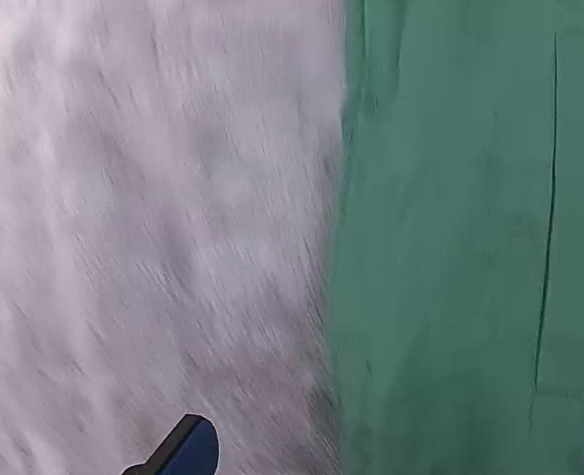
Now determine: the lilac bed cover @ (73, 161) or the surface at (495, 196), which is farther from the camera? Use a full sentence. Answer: Of the lilac bed cover @ (73, 161) and the surface at (495, 196), the one with the larger depth is the lilac bed cover @ (73, 161).
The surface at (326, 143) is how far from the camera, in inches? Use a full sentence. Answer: Looking through the camera, the surface at (326, 143) is about 5.7 inches away.
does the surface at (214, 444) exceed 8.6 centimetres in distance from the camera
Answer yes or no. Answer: Yes
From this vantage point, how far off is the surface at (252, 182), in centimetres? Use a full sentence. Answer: Seen from the camera, the surface at (252, 182) lies at a depth of 14.8 centimetres.
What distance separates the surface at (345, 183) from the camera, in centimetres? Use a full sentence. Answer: The distance between the lens and the surface at (345, 183) is 14.4 centimetres.
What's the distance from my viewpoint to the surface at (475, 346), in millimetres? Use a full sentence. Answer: The surface at (475, 346) sits 132 millimetres from the camera.
